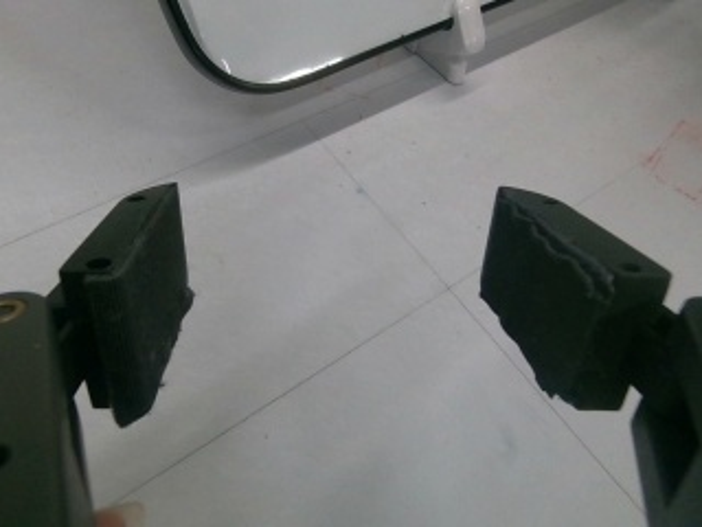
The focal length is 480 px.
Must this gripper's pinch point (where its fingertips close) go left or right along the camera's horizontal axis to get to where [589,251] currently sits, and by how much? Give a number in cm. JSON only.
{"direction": "right", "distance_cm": 4.5}

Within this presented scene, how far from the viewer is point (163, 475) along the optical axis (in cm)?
12.4

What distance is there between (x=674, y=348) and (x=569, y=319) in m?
0.015

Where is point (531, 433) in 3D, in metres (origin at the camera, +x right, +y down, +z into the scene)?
(0.053, 0.051, 0.147)

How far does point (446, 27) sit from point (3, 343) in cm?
19.8

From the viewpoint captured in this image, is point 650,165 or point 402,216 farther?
point 650,165

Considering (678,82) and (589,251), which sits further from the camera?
(678,82)

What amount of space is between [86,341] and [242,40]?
4.76 inches

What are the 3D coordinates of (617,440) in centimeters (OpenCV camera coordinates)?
(8.0, 5.3, 15.0)

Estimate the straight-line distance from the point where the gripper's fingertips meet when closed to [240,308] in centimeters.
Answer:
5.8

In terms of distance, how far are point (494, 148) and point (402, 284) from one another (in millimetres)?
81

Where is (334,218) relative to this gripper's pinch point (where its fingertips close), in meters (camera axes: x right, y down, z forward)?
(-0.001, -0.012, 0.069)

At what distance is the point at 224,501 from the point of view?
0.124 metres

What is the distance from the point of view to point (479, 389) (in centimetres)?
15.1

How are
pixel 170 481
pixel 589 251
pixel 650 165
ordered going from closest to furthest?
pixel 589 251 < pixel 170 481 < pixel 650 165

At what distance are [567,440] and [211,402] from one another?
0.106 metres

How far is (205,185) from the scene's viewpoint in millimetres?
175

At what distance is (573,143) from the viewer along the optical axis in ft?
0.705

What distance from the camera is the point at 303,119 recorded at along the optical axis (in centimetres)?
19.9

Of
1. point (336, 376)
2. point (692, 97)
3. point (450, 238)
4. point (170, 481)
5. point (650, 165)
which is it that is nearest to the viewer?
point (170, 481)

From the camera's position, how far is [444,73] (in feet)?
0.730

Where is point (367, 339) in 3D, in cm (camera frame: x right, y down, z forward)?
(0.5, 2.4, 15.4)

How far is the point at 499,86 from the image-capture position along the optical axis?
0.227 metres

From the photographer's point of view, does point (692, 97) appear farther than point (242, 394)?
Yes

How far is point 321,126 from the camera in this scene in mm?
199

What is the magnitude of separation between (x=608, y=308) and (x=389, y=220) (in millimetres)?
107

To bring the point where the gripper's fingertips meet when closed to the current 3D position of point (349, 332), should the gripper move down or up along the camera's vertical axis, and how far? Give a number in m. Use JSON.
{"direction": "down", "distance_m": 0.027}
